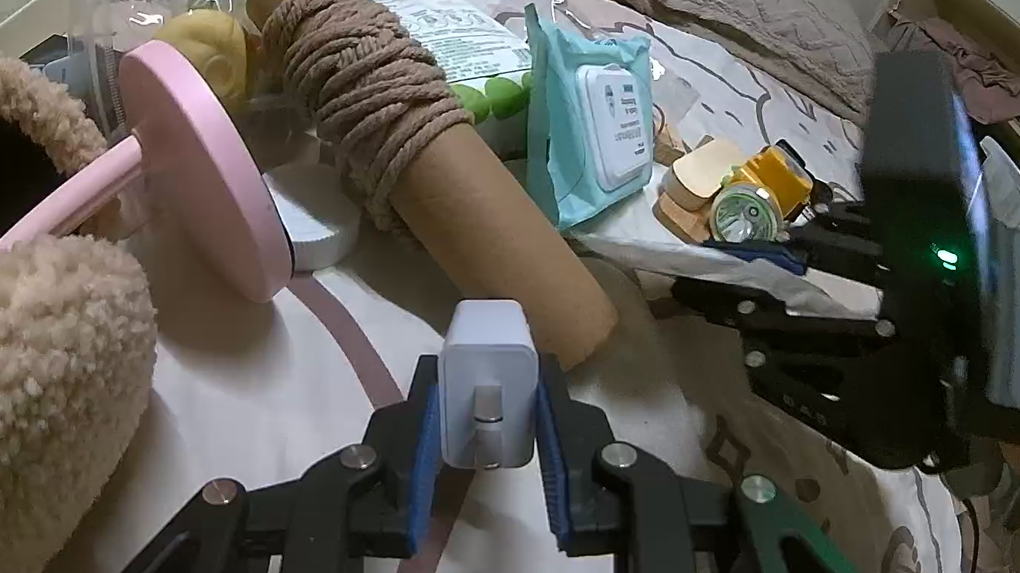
Input: width of the cardboard tube?
1: 4 centimeters
2: 2 centimeters
Output: 1
Input: How long is the cardboard tube at its longest point?
1: 2 centimeters
2: 3 centimeters
3: 9 centimeters
4: 5 centimeters
Output: 3
